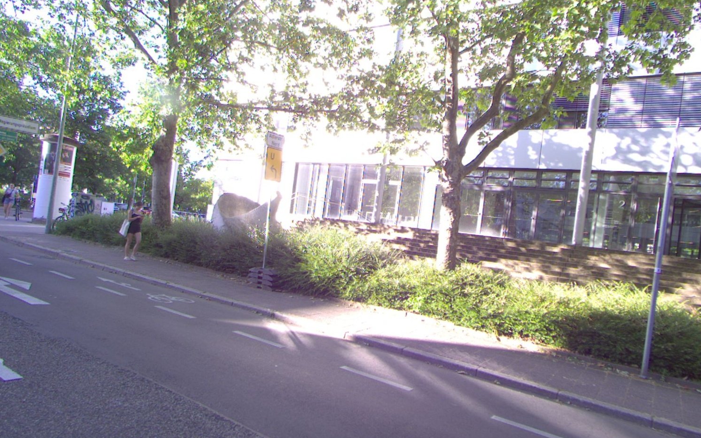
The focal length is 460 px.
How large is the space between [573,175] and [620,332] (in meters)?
14.1

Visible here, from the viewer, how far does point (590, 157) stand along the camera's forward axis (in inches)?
616

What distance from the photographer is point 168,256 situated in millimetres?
13973

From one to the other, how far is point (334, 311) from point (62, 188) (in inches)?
780

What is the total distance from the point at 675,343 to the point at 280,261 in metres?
7.92

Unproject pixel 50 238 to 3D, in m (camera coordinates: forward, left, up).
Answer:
(16.66, 10.44, -0.65)

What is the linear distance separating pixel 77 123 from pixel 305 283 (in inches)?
1551

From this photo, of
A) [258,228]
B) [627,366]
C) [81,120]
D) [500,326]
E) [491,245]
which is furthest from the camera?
[81,120]

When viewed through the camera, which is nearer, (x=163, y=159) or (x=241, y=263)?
(x=241, y=263)

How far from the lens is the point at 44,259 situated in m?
12.5

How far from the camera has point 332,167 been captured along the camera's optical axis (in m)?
30.0

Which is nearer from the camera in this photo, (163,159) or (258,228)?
(258,228)

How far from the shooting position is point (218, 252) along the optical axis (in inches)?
484

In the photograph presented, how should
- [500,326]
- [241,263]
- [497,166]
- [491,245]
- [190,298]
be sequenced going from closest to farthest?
[500,326] < [190,298] < [241,263] < [491,245] < [497,166]

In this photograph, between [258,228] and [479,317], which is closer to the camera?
[479,317]

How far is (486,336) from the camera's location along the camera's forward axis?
318 inches

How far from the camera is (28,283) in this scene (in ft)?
27.5

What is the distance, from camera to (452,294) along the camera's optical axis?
339 inches

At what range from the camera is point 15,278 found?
8.79 meters

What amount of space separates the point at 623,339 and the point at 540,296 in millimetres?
1475

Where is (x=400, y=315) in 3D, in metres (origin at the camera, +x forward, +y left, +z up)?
(9.09, -1.00, -1.84)

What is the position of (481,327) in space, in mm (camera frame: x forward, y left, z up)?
(8305, -2394, -1897)

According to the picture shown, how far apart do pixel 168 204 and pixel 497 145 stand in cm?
1064
